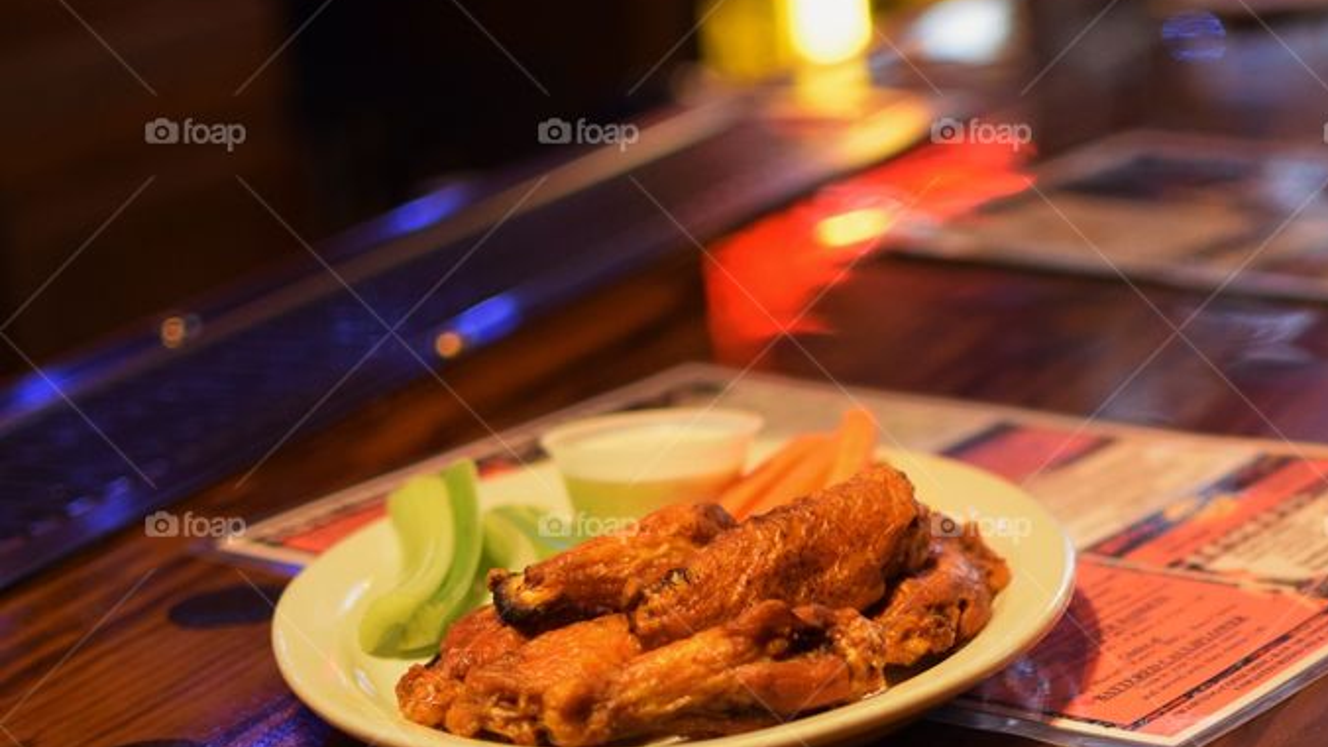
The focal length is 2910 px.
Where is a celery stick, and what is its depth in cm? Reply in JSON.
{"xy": [415, 561], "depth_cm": 83.7}
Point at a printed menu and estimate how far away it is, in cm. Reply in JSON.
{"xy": [1144, 543], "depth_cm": 89.1}
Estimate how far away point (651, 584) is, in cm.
75.4
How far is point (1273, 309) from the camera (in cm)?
112.7
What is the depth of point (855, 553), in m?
0.762
